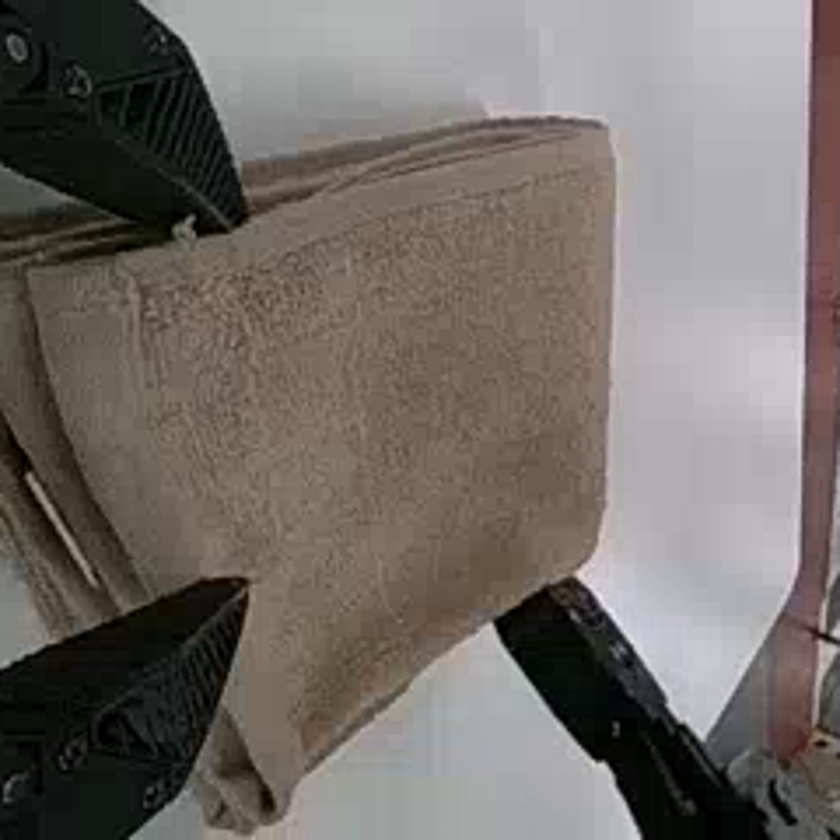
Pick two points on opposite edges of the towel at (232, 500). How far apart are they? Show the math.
Physical span ≈ 19.0 cm
Endpoints: (5, 548), (602, 424)
Span in the image = sqrt((602 - 5)^2 + (548 - 424)^2) = 610 px
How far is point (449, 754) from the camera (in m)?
0.38
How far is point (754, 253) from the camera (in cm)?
47.9
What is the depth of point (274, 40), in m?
0.20
